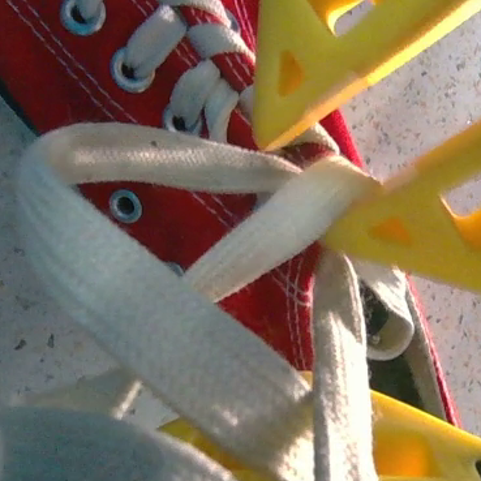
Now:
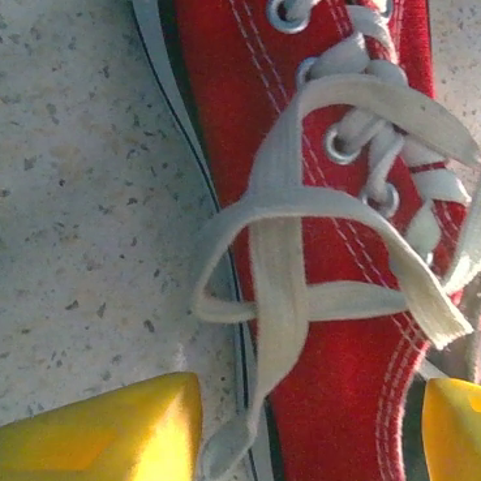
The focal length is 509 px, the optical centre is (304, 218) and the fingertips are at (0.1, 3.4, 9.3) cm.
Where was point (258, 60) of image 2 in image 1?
[72, 70]
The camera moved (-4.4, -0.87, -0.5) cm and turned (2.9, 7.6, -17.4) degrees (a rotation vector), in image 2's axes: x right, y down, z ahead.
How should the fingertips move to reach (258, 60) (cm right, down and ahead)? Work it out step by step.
Match in image 1: (72, 70)
Lens distortion: small
With the camera's turn undone = (72, 70) rotated by (-2.9, -7.6, 17.4) degrees = (46, 13)
Disparity in x = 46 - 258 = -212 px
Pixels from centre = 46 - 304 = -258 px
Depth = (focal length * move right - pixels from centre * move ahead) / disparity = (509 * (-4.4) - (-258) * (-0.5)) / (-212) = (-2239.6 - 129) / (-212) = -2368.6 / (-212) = 11.2 cm
Right of the camera = (x - centre x) * depth / focal length = (258 - 304) * 11.2 / 509 = -1.0 cm
Down from the camera = (y - centre y) * depth / focal length = (60 - 218) * 11.2 / 509 = -3.5 cm
Offset = (right, down, depth) - fingertips = (-1.0, -3.5, 11.2) - (0.1, 3.4, 9.3) = (-1.1, -6.9, 1.9) cm
Between the fingers? no
